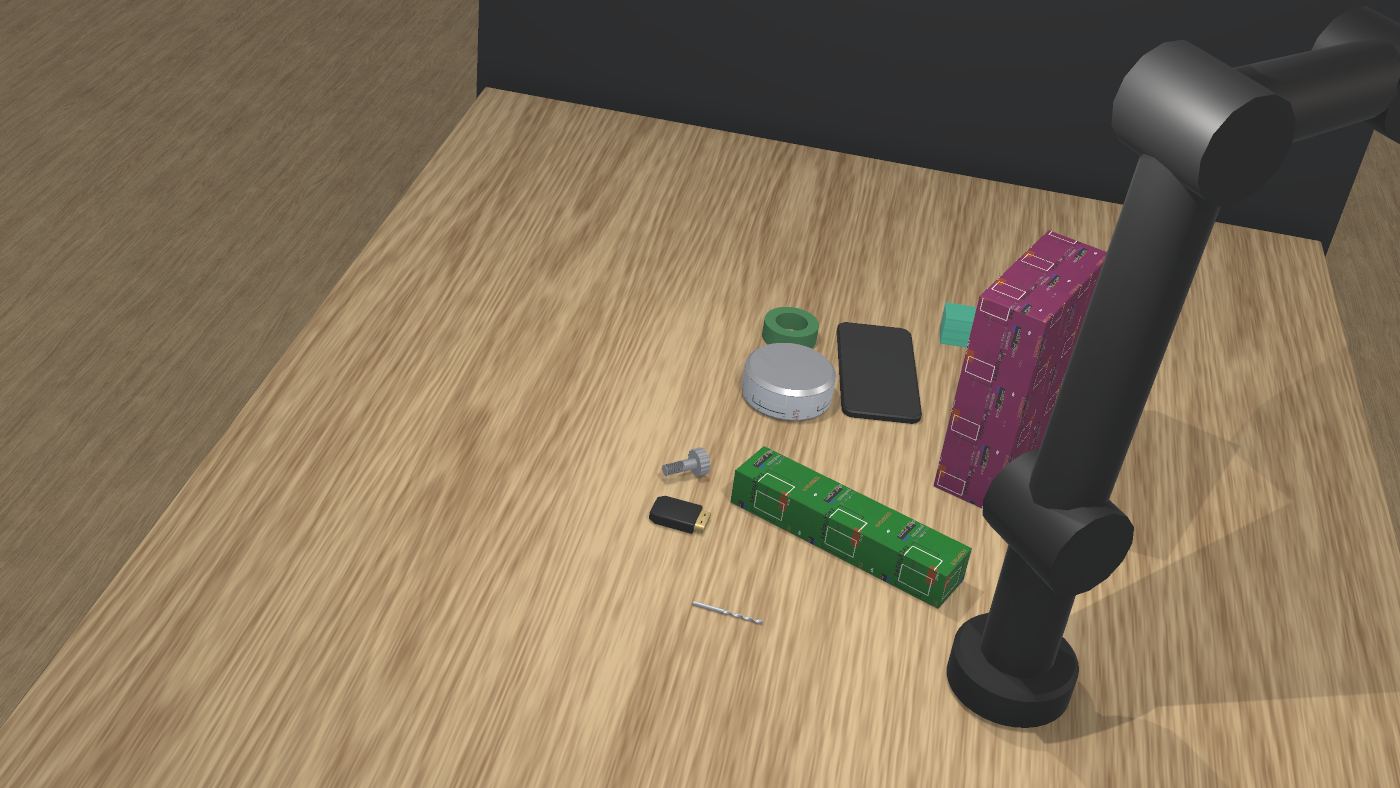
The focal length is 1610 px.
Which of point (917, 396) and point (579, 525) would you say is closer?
point (579, 525)

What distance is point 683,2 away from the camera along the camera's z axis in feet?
6.14

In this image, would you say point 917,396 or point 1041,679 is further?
point 917,396

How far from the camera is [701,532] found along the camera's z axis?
1.34 metres

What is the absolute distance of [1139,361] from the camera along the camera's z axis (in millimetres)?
1030

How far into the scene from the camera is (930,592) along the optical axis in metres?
1.29

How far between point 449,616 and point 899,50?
94.3cm

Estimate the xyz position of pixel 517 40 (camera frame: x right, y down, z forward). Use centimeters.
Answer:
(-21.9, -42.5, 194.0)

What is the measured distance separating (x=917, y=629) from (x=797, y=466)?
0.590 feet

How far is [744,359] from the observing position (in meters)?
1.55

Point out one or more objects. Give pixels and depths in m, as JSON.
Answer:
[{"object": "block", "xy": [956, 324], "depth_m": 1.599}, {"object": "can", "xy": [788, 381], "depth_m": 1.469}]

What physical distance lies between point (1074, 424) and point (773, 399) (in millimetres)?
437

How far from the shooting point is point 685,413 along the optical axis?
4.827 ft

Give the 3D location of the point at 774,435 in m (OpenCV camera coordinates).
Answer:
(0.067, 0.038, 1.458)

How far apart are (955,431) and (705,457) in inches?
8.47

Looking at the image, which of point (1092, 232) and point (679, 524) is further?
point (1092, 232)

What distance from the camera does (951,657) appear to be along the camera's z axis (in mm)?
1215

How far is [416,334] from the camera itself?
5.016 ft
